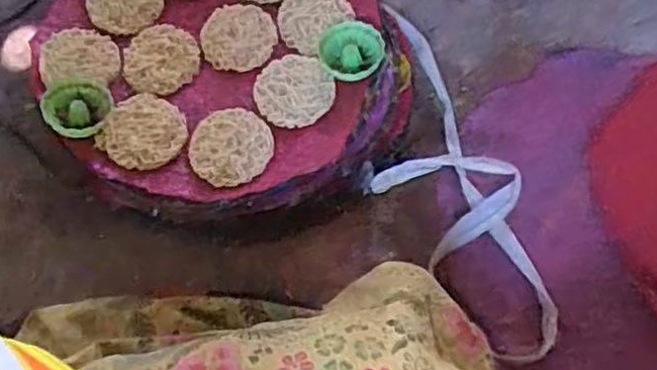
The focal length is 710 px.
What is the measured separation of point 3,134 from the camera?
28.22 inches

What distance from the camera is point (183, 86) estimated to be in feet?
2.254

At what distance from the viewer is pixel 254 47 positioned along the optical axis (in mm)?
689

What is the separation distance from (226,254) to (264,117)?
13.7cm

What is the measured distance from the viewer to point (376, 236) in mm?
692

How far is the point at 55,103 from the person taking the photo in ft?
2.157

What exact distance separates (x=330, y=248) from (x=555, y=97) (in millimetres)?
289

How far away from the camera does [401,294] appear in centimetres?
49.7

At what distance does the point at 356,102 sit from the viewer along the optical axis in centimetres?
67.3

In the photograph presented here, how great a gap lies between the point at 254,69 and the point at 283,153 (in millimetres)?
97

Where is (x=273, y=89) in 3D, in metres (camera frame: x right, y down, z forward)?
(-0.053, -0.092, 0.678)

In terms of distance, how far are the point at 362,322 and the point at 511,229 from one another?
0.901 feet

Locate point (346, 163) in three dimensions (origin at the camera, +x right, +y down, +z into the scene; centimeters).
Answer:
(1.6, -2.1, 67.3)

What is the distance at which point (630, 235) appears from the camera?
2.206 ft

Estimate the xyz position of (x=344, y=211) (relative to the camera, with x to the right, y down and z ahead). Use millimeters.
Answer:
(14, 25, 684)

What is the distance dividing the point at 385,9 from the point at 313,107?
16.5cm

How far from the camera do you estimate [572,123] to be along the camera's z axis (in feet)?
2.422

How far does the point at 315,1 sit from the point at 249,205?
0.737 ft
